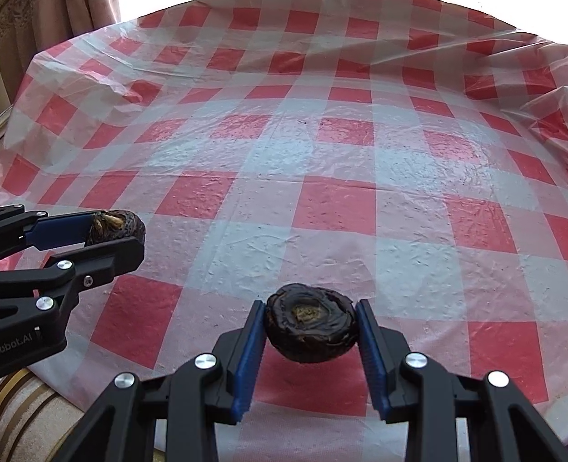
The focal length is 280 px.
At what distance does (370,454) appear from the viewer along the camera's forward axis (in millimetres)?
92

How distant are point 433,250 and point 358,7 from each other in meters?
0.49

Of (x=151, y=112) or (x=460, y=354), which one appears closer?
(x=460, y=354)

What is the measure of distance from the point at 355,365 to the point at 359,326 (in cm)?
3.5

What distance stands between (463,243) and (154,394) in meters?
0.20

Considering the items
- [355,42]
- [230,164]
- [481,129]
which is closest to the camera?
[230,164]

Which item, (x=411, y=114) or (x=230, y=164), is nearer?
(x=230, y=164)

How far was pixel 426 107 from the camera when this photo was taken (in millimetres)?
314

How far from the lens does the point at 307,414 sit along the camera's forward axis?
110 millimetres

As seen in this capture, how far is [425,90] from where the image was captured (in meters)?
0.36

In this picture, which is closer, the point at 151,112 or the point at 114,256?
the point at 114,256

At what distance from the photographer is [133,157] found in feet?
0.92

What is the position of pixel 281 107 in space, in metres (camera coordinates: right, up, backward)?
(-0.006, 0.150, -0.320)

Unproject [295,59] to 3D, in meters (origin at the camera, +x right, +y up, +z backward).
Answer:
(0.013, 0.295, -0.418)

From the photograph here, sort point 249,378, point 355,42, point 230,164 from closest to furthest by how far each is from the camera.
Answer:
1. point 249,378
2. point 230,164
3. point 355,42

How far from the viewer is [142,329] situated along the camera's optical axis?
146 mm

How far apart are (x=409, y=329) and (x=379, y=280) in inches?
1.37

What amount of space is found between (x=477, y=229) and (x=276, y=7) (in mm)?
521

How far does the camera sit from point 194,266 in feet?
0.57

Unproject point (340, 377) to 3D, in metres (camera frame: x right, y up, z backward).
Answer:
(0.026, -0.071, -0.121)

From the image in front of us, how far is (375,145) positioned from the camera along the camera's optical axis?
0.816 ft

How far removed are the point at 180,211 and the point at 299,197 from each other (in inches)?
3.66

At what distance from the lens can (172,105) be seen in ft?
1.23
